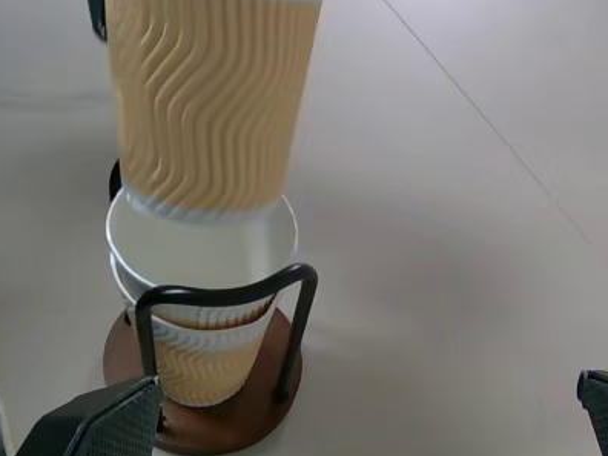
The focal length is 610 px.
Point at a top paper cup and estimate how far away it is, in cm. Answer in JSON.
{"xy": [212, 26], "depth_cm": 15.0}
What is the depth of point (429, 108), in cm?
48.3
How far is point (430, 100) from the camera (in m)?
0.489
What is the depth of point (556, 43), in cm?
57.4
